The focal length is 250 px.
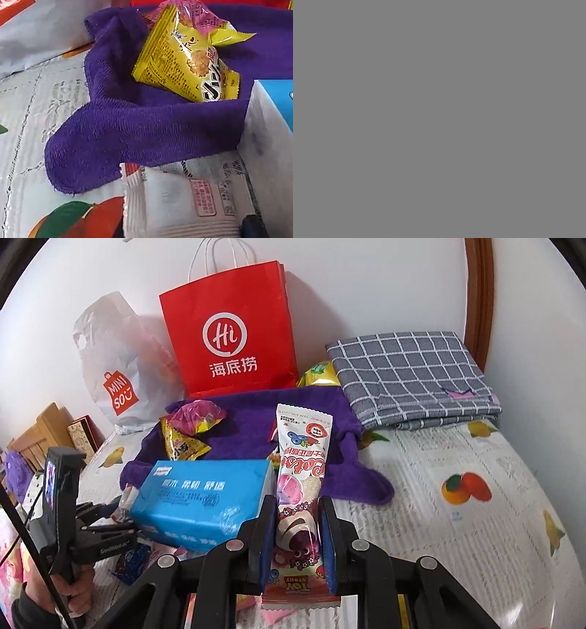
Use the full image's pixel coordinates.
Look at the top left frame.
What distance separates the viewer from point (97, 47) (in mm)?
191

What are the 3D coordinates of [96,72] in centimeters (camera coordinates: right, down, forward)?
(-3.6, -3.3, 16.8)

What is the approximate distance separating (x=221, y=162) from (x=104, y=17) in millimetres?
207

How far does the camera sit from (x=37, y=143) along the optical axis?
0.569 feet

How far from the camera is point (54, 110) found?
0.199 meters

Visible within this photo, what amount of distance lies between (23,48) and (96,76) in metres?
0.156

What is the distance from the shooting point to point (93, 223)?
0.121 m

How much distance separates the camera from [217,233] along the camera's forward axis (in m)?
0.090

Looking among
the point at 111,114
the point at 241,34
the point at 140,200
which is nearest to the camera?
the point at 140,200

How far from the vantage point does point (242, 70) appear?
21.3cm

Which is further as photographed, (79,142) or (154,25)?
(154,25)

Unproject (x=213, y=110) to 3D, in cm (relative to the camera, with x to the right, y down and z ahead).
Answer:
(3.6, -0.5, 13.0)

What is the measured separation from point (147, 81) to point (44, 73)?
0.130 m

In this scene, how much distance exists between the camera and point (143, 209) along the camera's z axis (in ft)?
0.324

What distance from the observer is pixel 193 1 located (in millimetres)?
205

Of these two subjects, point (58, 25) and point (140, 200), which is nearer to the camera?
point (140, 200)

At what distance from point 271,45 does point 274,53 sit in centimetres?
2.0
